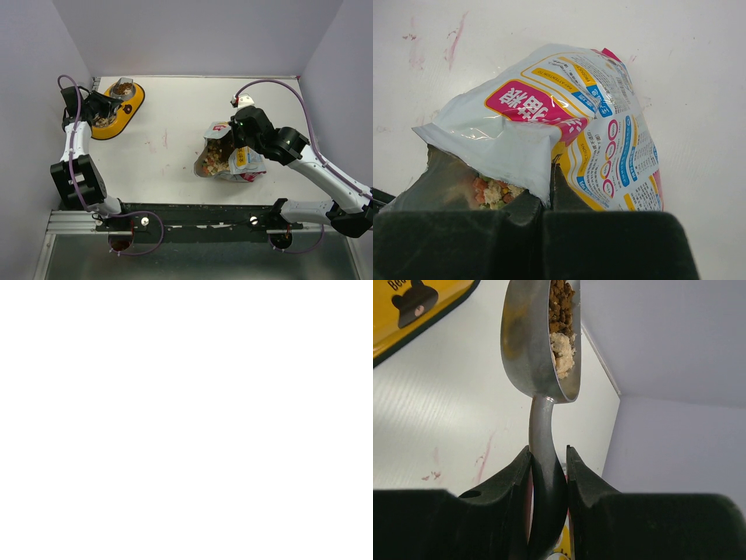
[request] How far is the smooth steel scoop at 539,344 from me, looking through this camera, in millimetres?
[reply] 122
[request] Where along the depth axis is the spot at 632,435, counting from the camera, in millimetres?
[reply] 1032
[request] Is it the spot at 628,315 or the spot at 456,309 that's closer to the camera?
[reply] spot at 456,309
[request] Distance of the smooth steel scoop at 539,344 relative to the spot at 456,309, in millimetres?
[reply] 238
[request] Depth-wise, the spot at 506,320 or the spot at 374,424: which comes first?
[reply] spot at 506,320
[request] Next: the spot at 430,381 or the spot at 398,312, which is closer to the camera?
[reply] spot at 398,312
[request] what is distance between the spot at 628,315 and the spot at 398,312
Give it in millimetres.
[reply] 504
